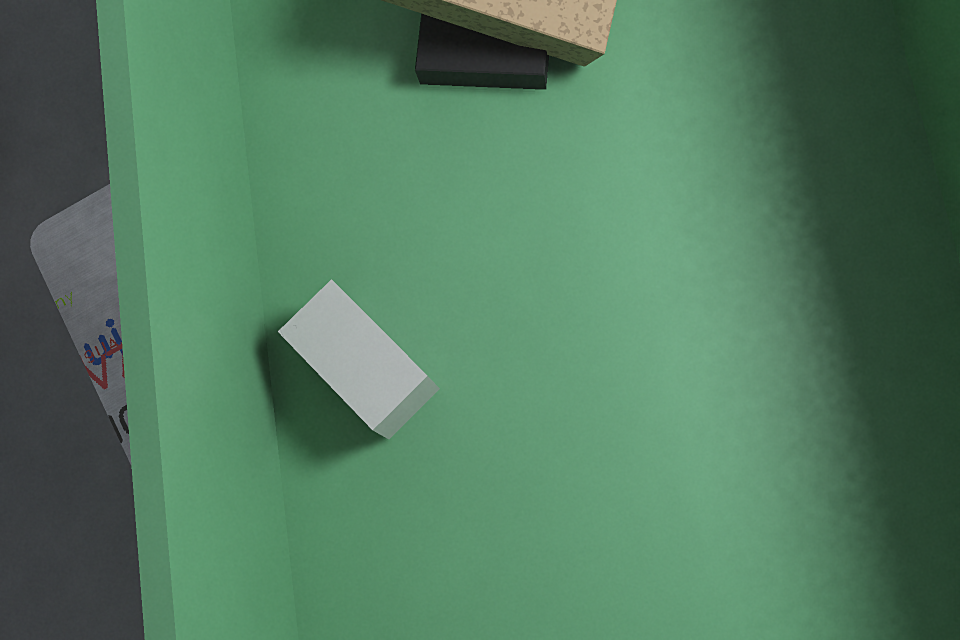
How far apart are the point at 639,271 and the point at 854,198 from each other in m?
0.12

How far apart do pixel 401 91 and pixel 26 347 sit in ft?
0.86

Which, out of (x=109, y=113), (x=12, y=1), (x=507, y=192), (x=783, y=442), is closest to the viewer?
(x=109, y=113)

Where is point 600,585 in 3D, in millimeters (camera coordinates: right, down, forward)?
(62, 137, 563)

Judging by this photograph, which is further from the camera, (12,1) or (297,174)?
(12,1)

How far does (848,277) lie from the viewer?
583 mm

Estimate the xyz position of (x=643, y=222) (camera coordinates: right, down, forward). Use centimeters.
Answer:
(9.0, -5.4, 60.2)

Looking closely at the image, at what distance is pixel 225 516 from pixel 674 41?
358 millimetres

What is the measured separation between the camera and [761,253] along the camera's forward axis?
591mm

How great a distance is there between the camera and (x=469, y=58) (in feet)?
2.01

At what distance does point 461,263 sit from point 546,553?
0.16 m

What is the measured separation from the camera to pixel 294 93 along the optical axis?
2.105ft

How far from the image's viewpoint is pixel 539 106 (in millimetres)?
623

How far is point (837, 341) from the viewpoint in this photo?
57.7cm

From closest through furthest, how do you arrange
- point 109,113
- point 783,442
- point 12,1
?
point 109,113, point 783,442, point 12,1

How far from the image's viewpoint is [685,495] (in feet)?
1.86

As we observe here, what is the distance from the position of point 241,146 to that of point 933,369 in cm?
39.7

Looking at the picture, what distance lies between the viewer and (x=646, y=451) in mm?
575

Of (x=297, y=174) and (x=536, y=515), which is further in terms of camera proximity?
(x=297, y=174)

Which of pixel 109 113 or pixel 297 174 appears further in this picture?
pixel 297 174

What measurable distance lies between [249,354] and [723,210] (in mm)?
267

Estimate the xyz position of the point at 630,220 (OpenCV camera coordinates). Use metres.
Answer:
(0.083, -0.055, 0.603)

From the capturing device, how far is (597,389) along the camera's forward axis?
58.5 centimetres
